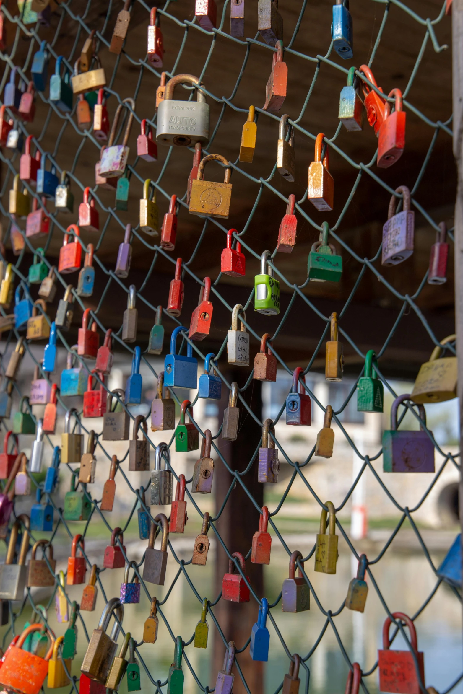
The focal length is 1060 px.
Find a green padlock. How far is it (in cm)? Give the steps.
Position in the image: (266, 288)
Endpoints: (264, 250), (268, 315)
Size in the image = √((268 - 264)² + (315 - 250)²) = 65 px
Actual size ≈ 6.0 cm
Depth = focal length · actual size / size in the image = 1060 · 6.0 / 65 = 97.8 cm
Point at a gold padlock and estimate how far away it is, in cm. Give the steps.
Position in the image: (436, 377)
Endpoints: (423, 404), (454, 335)
Size in the image = √((454 - 423)² + (404 - 335)²) = 76 px
Actual size ≈ 5.8 cm
Depth = focal length · actual size / size in the image = 1060 · 5.8 / 76 = 80.9 cm
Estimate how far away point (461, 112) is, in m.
0.81
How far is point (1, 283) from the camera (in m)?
1.46
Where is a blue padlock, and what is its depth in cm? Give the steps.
Position in the image: (180, 366)
Endpoints: (178, 327), (181, 387)
Size in the image = √((181 - 178)² + (387 - 327)²) = 60 px
Actual size ≈ 6.1 cm
Depth = focal length · actual size / size in the image = 1060 · 6.1 / 60 = 107.8 cm
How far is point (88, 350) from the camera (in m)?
1.25
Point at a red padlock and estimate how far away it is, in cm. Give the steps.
Position in the image: (391, 133)
Endpoints: (386, 168), (399, 89)
Size in the image = √((399 - 386)² + (168 - 89)²) = 80 px
Actual size ≈ 6.5 cm
Depth = focal length · actual size / size in the image = 1060 · 6.5 / 80 = 86.1 cm
